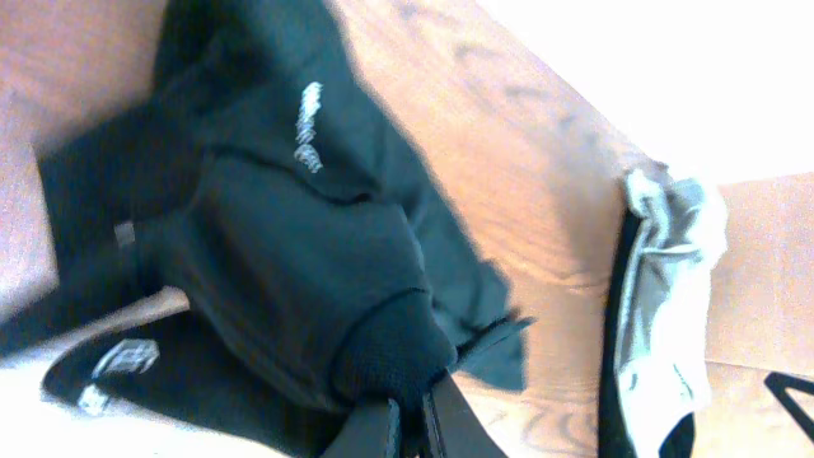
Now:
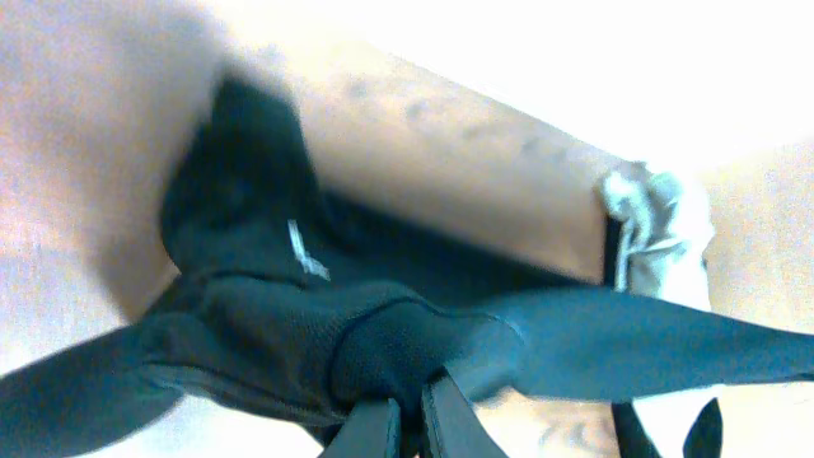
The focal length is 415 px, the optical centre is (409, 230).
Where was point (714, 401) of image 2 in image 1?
[690, 415]
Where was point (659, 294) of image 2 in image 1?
[666, 299]
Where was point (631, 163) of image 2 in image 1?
[655, 163]
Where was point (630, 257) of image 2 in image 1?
[643, 256]
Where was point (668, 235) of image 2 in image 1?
[684, 241]
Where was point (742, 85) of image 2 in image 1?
[797, 98]
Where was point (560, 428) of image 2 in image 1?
[547, 416]
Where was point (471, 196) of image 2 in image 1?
[503, 156]
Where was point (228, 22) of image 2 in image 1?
out of view
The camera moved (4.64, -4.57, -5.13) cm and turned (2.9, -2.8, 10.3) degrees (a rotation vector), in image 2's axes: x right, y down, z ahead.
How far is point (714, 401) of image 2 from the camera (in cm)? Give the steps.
In image 1: (690, 415)
Lens distortion: small
Without the rotation = (690, 415) rotated by (-2.9, 2.8, -10.3) degrees = (760, 389)
Shift in x = 760 - 714 = 46 px
Pixels from centre = 760 - 409 = 351 px
Depth = (focal length × move right - pixels from centre × move ahead) / shift = (415 × 4.64 - 351 × (-5.13)) / 46 = (1925.6 - (-1800.63)) / 46 = 3726.23 / 46 = 81.0 cm
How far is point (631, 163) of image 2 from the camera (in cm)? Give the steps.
In image 1: (655, 163)
Lens distortion: small
Without the rotation = (655, 163) rotated by (-2.9, 2.8, -10.3) degrees = (666, 137)
Shift in x = 666 - 631 = 35 px
Pixels from centre = 666 - 409 = 257 px
Depth = (focal length × move right - pixels from centre × move ahead) / shift = (415 × 4.64 - 257 × (-5.13)) / 35 = (1925.6 - (-1318.41)) / 35 = 3244.01 / 35 = 92.7 cm
